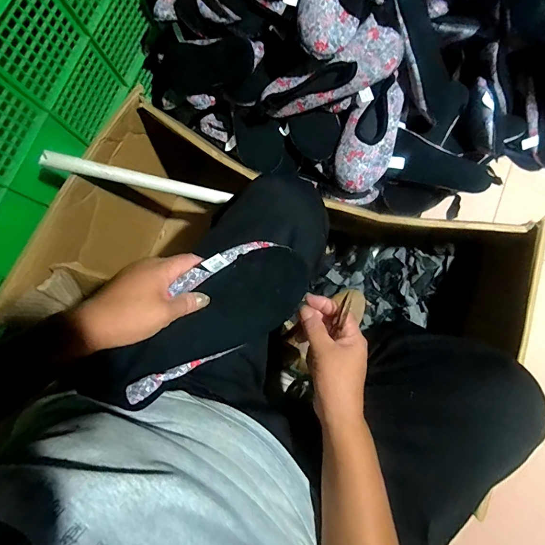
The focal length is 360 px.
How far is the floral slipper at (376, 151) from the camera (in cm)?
66.7
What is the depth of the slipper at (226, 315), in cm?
37.4
